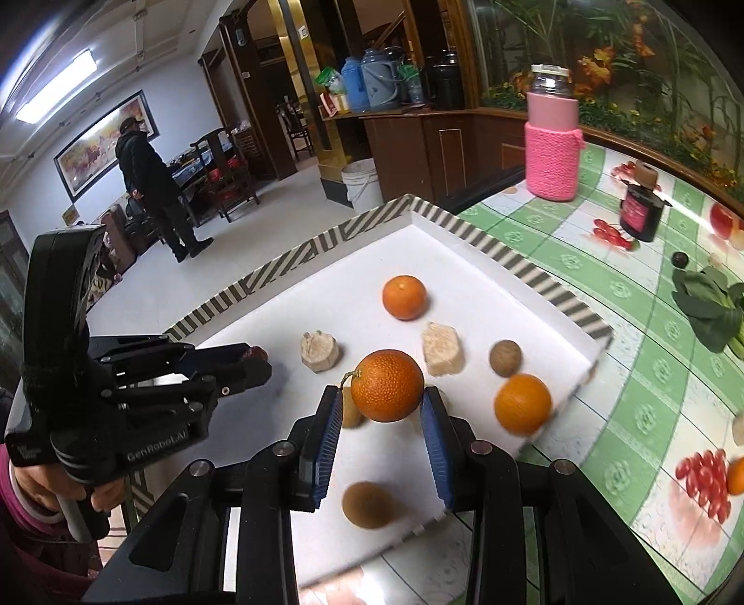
Can you tell me if the beige cut chunk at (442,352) is too wide for a gripper that opens to 0.05 meters? (Y/N)

N

if the fingers only open to 0.017 meters, is the small orange at (404,295) narrow enough for them? (Y/N)

N

